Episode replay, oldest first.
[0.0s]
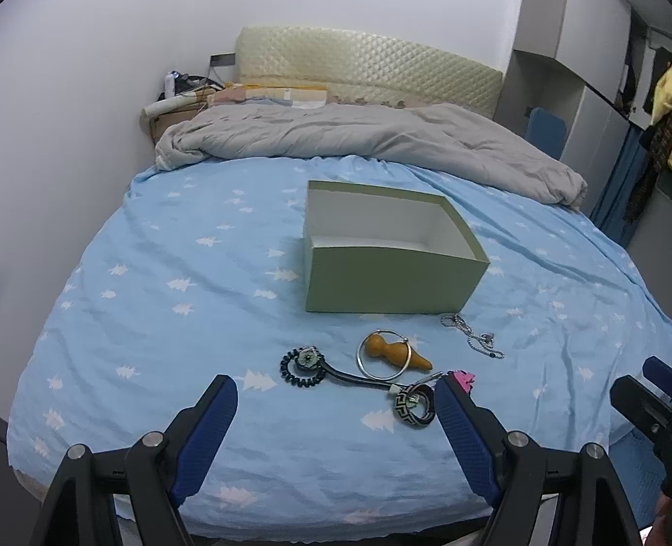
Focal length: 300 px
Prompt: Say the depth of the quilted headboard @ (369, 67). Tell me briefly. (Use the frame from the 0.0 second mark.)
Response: Maybe 61 inches.

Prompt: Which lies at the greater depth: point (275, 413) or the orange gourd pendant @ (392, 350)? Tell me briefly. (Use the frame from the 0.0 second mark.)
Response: The orange gourd pendant @ (392, 350) sits farther back.

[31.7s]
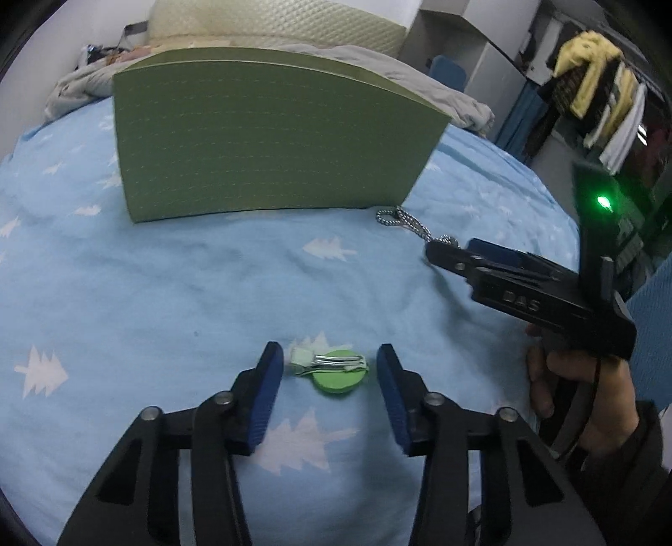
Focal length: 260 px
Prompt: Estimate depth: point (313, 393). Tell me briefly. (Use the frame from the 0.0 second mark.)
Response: Around 12 inches.

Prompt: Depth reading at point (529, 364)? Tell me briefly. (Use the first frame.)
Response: 14 inches from the camera.

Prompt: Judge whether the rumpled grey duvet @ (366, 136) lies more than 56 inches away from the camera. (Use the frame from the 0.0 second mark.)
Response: No

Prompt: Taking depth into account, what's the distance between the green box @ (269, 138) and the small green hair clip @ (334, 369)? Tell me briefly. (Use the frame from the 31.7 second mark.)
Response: 5 inches or so.

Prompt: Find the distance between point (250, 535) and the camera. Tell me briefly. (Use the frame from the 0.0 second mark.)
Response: About 8 inches from the camera.

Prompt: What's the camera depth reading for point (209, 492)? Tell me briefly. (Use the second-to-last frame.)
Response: Estimated at 8 inches.

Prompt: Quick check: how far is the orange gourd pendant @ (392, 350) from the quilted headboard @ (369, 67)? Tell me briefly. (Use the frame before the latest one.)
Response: Straight line: 72 inches.

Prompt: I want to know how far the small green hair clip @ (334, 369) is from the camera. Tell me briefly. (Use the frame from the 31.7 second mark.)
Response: 4 inches from the camera.

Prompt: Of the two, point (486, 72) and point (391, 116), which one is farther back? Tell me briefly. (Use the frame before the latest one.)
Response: Point (486, 72) is further away.

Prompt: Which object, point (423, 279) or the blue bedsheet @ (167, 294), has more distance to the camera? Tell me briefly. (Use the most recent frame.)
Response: Point (423, 279).

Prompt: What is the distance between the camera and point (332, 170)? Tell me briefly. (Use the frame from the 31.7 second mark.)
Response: 7 inches from the camera.

